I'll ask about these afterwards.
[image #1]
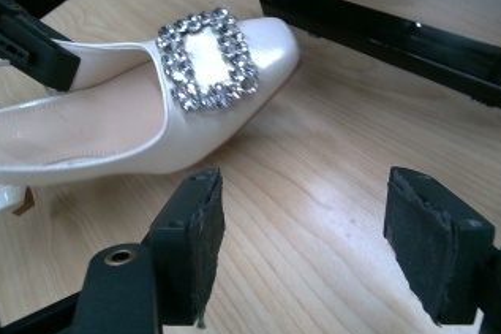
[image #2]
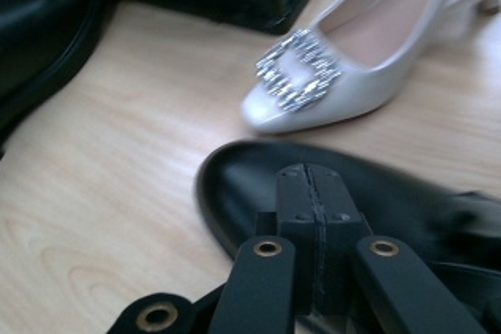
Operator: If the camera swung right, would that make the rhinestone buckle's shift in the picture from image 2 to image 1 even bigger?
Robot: yes
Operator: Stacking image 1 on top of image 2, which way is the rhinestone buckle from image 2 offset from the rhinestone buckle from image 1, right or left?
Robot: right
